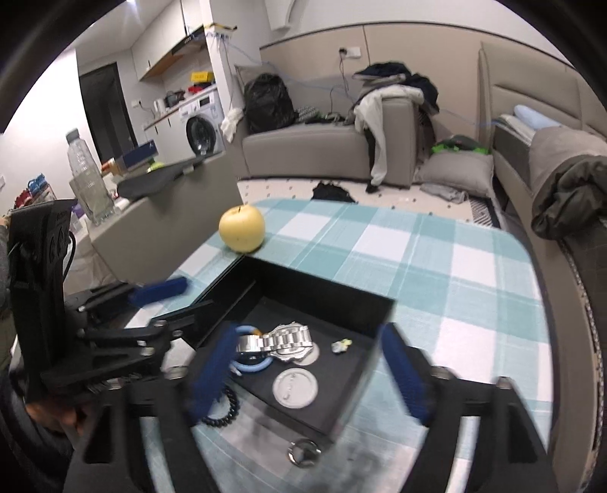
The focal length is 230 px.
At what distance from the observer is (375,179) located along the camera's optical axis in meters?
1.172

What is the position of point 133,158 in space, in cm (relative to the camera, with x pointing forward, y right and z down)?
(105.2, -112.0, -66.2)

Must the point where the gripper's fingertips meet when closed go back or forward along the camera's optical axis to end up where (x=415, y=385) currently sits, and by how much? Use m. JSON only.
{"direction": "back", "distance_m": 0.060}

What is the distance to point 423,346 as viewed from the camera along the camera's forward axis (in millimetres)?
213

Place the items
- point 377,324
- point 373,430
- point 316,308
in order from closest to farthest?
point 373,430, point 377,324, point 316,308

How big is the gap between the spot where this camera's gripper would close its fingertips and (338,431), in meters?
0.088

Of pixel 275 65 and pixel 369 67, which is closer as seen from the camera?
pixel 369 67

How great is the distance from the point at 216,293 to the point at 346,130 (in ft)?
3.905

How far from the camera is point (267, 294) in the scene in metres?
0.287

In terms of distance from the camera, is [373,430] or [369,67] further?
[369,67]

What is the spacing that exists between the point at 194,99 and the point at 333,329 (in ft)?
7.747

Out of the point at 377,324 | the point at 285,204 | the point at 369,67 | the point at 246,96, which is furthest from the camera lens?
the point at 246,96

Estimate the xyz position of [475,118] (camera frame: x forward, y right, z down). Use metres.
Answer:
(1.126, 1.194, -1.043)

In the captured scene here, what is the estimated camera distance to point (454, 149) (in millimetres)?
1124

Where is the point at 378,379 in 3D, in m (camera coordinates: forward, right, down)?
(0.198, 0.065, 0.112)

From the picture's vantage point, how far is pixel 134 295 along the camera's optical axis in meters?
0.160

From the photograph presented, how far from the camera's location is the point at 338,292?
0.682 ft

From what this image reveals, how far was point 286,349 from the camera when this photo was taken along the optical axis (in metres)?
0.222

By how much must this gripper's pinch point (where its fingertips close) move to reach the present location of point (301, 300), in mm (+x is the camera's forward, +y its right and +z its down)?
(124, -11, 5)

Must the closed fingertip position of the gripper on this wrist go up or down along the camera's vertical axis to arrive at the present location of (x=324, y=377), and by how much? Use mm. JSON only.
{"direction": "down", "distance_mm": 74}

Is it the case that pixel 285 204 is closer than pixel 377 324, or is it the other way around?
pixel 377 324

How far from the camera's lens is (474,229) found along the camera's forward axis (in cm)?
33.7

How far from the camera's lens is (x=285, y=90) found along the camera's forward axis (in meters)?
1.321

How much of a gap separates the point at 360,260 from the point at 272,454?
26.5 centimetres

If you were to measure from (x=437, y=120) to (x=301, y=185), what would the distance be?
1.154m

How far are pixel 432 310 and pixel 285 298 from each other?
0.571 ft

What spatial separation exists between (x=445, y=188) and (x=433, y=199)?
11.3 centimetres
